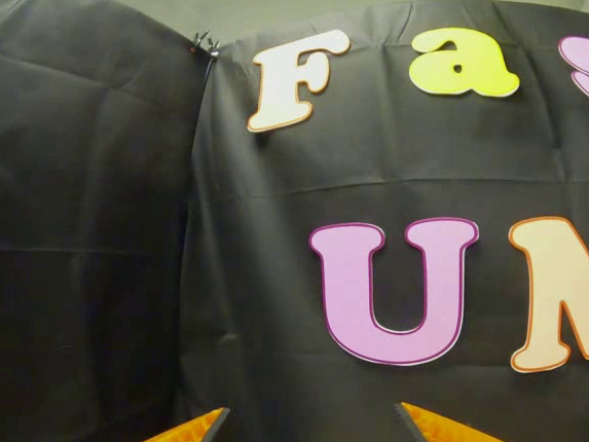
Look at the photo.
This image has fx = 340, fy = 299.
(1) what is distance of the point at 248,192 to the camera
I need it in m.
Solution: roughly 0.692 m
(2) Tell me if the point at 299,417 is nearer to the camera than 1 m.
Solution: yep
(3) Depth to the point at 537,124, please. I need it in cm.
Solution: roughly 45.9 cm
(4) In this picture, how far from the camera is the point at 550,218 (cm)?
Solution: roughly 41.9 cm
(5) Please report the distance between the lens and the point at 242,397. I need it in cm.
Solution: roughly 62.8 cm
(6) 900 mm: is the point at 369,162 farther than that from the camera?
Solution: nope
